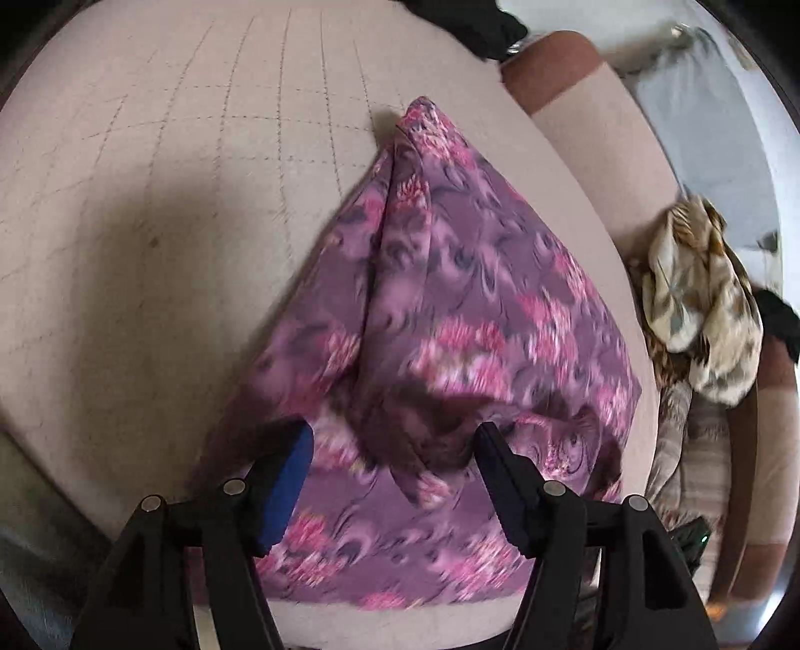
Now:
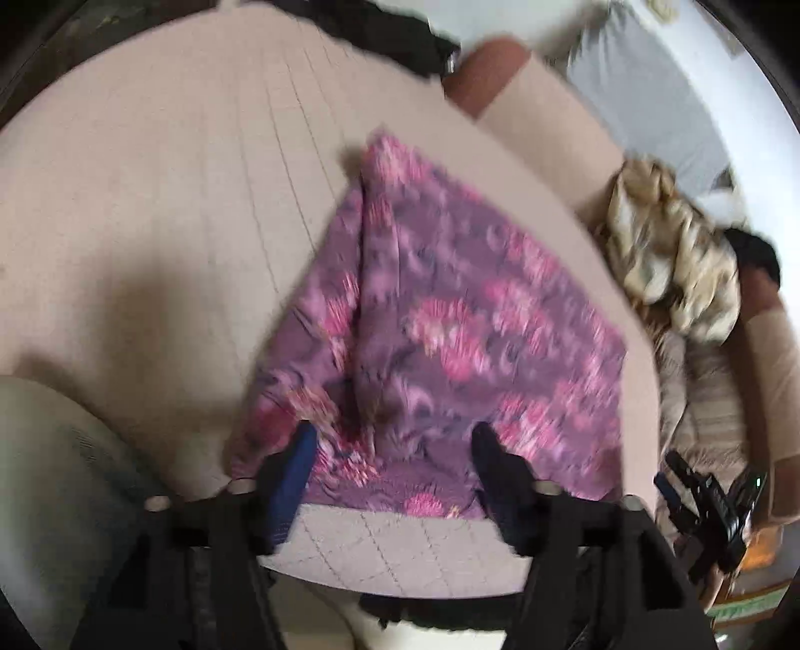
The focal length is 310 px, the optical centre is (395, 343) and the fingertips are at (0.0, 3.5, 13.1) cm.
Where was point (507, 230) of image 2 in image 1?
[553, 240]
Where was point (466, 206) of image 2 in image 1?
[511, 206]
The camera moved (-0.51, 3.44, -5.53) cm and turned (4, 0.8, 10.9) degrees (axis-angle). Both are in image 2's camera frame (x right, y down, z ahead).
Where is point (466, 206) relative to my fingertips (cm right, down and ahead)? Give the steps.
Same point in image 1: (511, 206)
Lens distortion: noticeable, but triangulation still works here
Without the rotation = (511, 206) rotated by (-4, -0.8, -10.9) degrees = (478, 213)
Disparity in x = 478 − 466 = 12 px
Pixels from centre = 478 − 395 = 83 px
Depth = (focal length × move right − pixels from centre × move ahead) ÷ disparity = (310 × (-0.51) − 83 × (-5.53)) ÷ 12 = (-158.1 − (-458.99)) ÷ 12 = 300.89 ÷ 12 = 25.1 cm
Right of the camera ≈ 6.3 cm
Down from the camera ≈ -12.1 cm
Offset = (right, down, depth) − fingertips = (6.3, -12.1, 25.1) − (0.0, 3.5, 13.1) = (6.3, -15.6, 12.0) cm
Between the fingers? no
